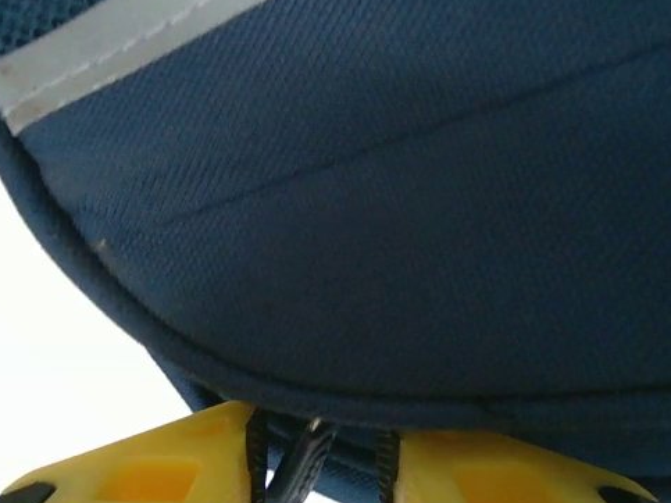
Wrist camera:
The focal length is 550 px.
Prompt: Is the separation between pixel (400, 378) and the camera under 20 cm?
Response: Yep.

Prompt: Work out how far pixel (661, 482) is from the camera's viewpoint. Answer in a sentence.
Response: It's 8.6 cm away.

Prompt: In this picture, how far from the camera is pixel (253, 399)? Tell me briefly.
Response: About 7.6 cm from the camera.

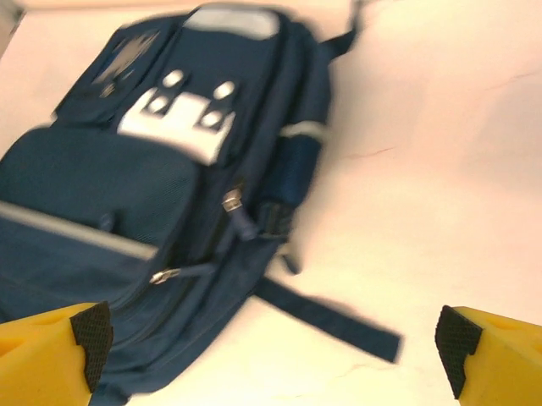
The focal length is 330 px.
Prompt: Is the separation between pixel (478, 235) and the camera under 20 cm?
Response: Nope.

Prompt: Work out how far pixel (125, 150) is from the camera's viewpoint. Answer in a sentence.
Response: It's 31.1 cm away.

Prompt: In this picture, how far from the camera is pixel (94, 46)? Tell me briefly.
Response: About 55.1 cm from the camera.

